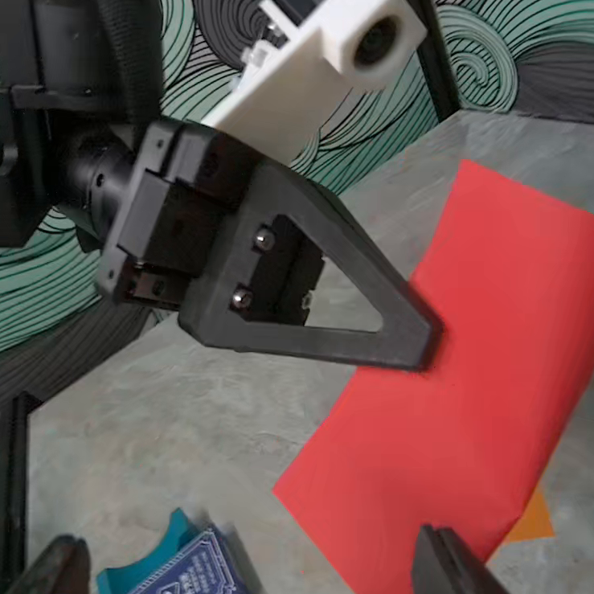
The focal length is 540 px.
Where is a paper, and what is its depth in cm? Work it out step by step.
Pixel: (481, 374)
Edge pixels: (348, 587), (570, 205)
Apparent size = √((570 - 348)² + (587 - 205)²) = 442 px
True size ≈ 11.6 cm
Depth = focal length × true size / apparent size = 540 × 11.6 / 442 = 14.2 cm
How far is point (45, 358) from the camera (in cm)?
74.2
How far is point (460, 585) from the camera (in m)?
0.08
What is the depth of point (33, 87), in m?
0.22
